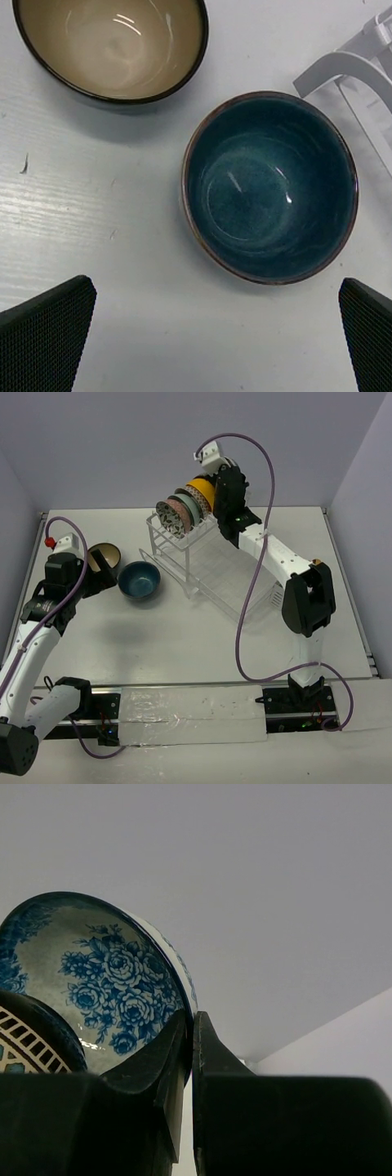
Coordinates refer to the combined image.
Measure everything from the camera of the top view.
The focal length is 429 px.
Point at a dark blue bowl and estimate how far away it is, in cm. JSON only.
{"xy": [270, 185], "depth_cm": 36.9}
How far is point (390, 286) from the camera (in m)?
0.415
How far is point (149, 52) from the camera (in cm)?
33.2
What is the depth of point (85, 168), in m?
0.324
